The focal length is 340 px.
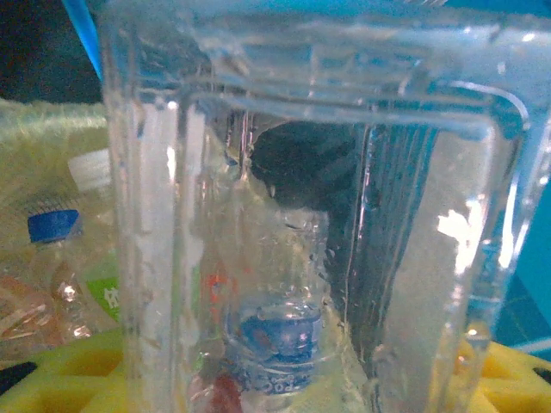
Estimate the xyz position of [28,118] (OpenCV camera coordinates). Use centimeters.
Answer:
(-10.8, -3.8, 14.5)

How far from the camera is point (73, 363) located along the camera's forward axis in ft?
0.21

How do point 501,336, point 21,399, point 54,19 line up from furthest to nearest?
1. point 501,336
2. point 54,19
3. point 21,399

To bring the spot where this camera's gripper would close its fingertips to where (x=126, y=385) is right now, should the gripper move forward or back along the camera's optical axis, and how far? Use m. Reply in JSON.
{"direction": "back", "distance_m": 0.036}

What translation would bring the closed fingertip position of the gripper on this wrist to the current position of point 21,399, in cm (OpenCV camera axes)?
(-4.1, -0.4, -4.1)

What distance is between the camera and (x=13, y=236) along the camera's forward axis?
0.21 meters

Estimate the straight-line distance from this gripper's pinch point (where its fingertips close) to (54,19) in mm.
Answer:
348

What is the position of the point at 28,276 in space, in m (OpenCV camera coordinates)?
(-0.155, 0.044, 0.208)

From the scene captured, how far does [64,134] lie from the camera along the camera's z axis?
16.5 cm

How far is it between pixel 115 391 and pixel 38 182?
0.557 feet

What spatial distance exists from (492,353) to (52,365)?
0.09 metres

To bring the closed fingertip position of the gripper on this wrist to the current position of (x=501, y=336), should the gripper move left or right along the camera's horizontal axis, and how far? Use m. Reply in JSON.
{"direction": "right", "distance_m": 0.303}

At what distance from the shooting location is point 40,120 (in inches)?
5.90

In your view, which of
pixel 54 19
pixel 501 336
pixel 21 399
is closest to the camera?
pixel 21 399

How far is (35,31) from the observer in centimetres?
29.8

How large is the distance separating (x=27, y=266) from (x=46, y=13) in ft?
0.74

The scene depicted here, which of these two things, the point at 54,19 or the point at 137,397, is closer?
the point at 137,397

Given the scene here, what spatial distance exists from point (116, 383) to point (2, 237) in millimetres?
217

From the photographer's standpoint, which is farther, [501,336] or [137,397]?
[501,336]

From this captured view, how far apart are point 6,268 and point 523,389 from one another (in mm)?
265

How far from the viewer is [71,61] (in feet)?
1.12

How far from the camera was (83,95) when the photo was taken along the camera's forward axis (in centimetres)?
39.0

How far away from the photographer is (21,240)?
0.21 meters

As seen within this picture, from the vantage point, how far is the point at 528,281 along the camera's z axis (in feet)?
1.39

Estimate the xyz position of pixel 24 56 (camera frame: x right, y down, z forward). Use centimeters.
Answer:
(-23.7, -14.2, 31.4)

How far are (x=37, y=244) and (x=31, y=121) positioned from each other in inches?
3.94
